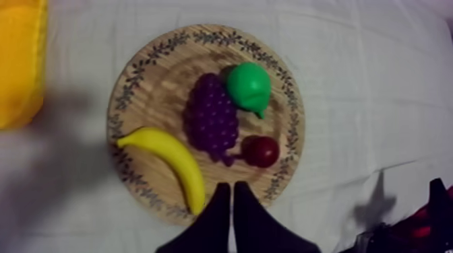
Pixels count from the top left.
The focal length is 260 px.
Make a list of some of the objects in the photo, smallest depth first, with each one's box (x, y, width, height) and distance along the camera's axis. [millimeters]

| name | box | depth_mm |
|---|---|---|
| yellow container | [0, 0, 47, 129] | 302 |
| yellow banana | [117, 127, 88, 88] | 350 |
| purple grape bunch | [183, 73, 56, 94] | 361 |
| green toy fruit | [227, 63, 44, 55] | 369 |
| round wooden plate | [107, 25, 198, 200] | 379 |
| red toy cherry | [242, 136, 38, 32] | 396 |

